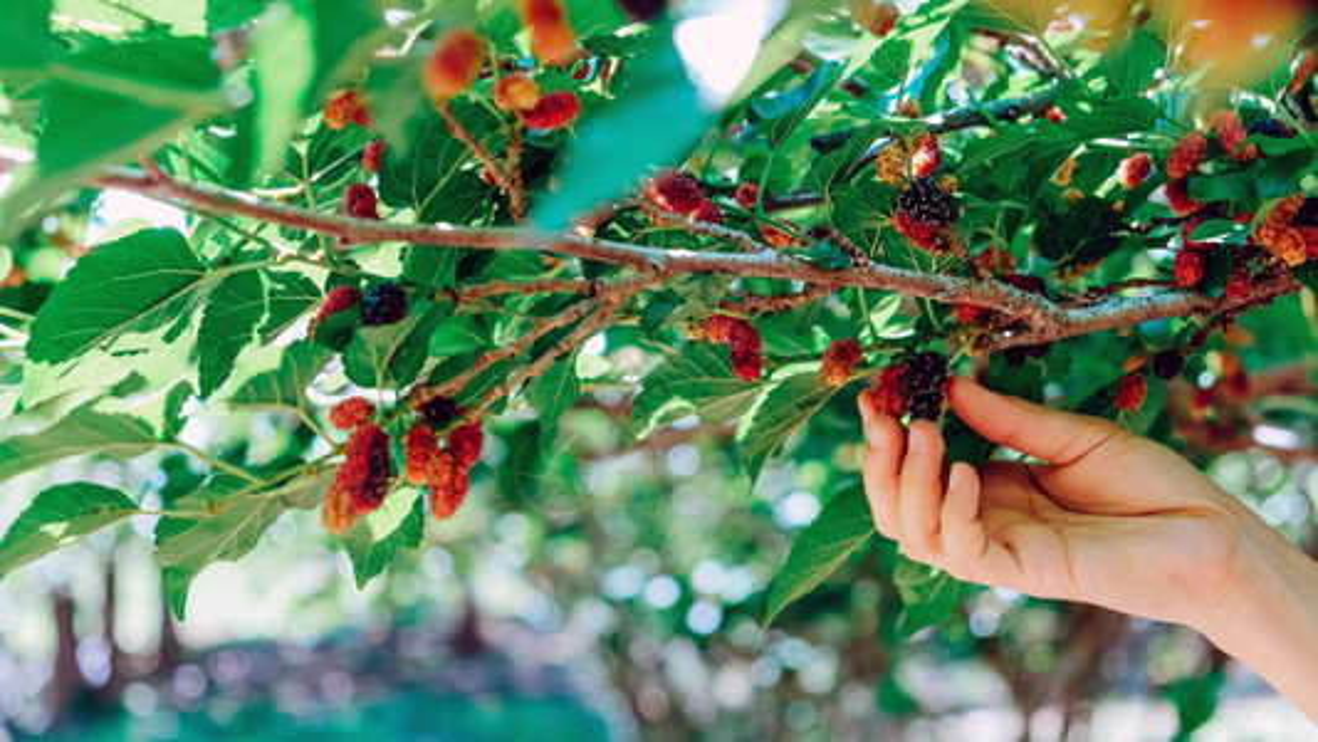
(1) Depth-wise, the thick branch at pixel 743,268 or the green leaf at pixel 629,132: which comes first?
A: the thick branch
B: the green leaf
Solution: B
(2) how wide would u say the mulberry at pixel 367,468 is
A: 28 mm
B: 16 mm
Solution: B
(3) What's the real length of the mulberry at pixel 367,468, longest dimension?
A: 149 mm
B: 52 mm
C: 30 mm
D: 88 mm
Solution: C
